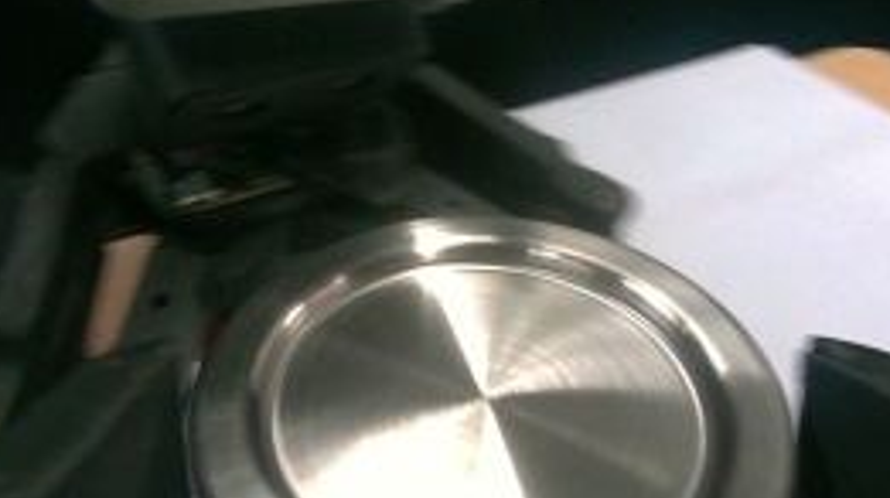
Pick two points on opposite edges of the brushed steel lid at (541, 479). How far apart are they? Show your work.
Real span: about 6.0 cm
Opposite edges: (199, 479), (789, 479)
Span in the image = 789 - 199 = 590 px
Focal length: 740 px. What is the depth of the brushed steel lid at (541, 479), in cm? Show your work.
Depth = focal length * real span / span in the image = 740 * 6.0 / 590 = 7.5 cm
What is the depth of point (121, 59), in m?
0.14
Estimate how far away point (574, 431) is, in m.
0.08
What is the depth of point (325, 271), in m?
0.09
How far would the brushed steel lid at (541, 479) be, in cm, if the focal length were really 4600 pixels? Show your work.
Depth = focal length * real span / span in the image = 4600 * 6.0 / 590 = 46.8 cm
